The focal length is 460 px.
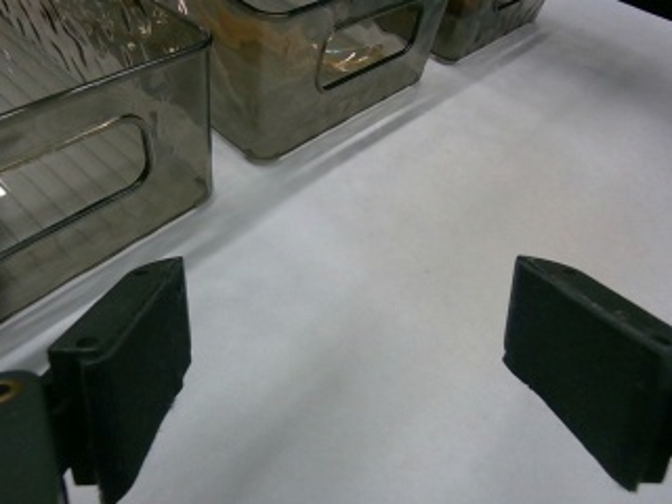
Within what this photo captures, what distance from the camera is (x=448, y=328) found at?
189mm

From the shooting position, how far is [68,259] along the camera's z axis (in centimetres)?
16.2

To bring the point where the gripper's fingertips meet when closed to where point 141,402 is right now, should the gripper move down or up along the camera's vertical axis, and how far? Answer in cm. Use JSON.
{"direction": "down", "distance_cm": 1.7}

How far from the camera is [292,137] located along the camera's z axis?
23.4 centimetres

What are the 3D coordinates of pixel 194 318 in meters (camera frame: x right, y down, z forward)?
(-0.055, 0.025, 0.172)

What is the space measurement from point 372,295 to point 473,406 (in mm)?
57

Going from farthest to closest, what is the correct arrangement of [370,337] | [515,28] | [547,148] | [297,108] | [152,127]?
[515,28] > [547,148] > [297,108] > [370,337] > [152,127]

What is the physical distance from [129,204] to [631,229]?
9.77 inches

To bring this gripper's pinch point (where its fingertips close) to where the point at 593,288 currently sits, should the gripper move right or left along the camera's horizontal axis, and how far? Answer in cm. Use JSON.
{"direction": "right", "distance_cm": 4.2}

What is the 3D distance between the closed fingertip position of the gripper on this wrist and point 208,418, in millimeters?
75

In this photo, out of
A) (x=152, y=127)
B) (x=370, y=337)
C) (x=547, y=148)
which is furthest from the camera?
(x=547, y=148)

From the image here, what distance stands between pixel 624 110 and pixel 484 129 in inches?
4.87

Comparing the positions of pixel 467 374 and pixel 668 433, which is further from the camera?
pixel 467 374

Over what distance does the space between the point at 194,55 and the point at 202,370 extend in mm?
110

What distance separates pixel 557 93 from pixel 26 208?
339 millimetres

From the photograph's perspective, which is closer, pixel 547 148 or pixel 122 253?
pixel 122 253

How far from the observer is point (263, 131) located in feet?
0.712

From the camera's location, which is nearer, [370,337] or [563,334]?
[563,334]

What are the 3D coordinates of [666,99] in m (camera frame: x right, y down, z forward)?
(0.248, -0.114, 0.353)

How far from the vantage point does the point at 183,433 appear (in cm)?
14.5

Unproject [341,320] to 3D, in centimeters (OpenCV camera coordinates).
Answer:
(0.2, 2.7, 18.2)

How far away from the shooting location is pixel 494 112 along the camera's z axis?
0.304 metres

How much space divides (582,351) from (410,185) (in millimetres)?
170

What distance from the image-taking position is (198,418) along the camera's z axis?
14.9 centimetres

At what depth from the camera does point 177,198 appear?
0.629ft

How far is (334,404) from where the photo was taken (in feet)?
0.526

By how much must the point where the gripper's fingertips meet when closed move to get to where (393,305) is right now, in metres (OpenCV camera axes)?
(0.020, 0.015, 0.077)
